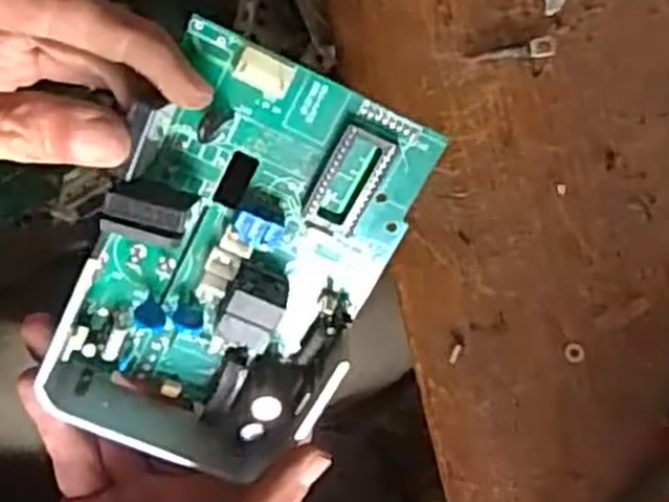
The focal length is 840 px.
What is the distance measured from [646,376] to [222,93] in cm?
17.6

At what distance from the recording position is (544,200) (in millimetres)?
313

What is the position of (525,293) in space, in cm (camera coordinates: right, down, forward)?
(7.0, 1.5, 30.4)

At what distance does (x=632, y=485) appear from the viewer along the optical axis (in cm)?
28.5

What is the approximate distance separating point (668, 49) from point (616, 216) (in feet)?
0.240

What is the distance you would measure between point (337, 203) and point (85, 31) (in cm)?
9.2

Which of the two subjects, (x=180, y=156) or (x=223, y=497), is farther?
(x=223, y=497)

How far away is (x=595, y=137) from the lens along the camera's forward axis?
317mm

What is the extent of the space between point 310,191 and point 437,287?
6.7 centimetres

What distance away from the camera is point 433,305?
0.304 meters

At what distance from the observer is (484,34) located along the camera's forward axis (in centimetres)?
32.9

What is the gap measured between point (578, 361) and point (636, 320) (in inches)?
1.03

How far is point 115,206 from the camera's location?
25.1 cm

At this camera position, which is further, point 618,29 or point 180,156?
point 618,29

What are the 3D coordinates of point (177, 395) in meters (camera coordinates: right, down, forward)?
(-0.056, 0.052, 0.304)

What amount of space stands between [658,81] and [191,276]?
19.4 centimetres

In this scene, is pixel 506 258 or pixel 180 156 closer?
pixel 180 156

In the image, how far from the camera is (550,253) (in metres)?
0.308

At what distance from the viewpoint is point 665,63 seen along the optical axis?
323mm

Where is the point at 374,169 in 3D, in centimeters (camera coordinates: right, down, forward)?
(1.3, -2.6, 26.5)

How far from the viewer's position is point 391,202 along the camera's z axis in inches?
10.65
